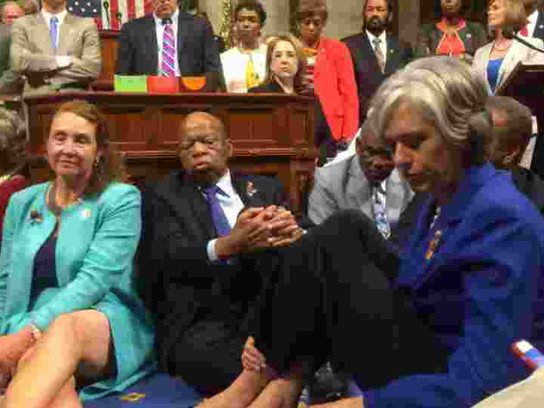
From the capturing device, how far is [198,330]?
2.78 metres

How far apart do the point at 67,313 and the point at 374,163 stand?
1020 mm

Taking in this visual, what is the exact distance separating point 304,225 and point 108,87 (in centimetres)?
400

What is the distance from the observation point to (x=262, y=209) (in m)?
2.58

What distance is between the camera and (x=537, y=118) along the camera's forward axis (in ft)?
12.7

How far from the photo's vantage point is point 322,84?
16.1ft

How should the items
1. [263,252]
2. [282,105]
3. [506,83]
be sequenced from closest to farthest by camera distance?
[263,252] → [506,83] → [282,105]

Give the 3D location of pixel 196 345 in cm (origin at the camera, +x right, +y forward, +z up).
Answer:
(-24, 270, -44)

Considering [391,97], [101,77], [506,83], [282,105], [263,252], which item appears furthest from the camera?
[101,77]

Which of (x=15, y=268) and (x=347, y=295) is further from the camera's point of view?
(x=15, y=268)

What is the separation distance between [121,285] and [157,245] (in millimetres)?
229

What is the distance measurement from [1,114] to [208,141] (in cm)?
85

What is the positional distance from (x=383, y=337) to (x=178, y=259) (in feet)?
4.01

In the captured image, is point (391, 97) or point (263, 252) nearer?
point (391, 97)

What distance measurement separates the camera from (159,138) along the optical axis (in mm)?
4011

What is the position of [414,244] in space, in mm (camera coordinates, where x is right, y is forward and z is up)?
(299, 1792, -84)

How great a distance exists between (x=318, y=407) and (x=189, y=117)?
60.1 inches

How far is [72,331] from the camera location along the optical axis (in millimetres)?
2348

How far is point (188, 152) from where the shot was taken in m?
2.97

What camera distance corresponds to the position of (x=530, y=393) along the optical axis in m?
0.80

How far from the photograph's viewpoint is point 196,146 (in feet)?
9.68

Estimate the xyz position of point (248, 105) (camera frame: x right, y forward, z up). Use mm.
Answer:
(-116, 4226, 482)

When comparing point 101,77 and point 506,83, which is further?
point 101,77
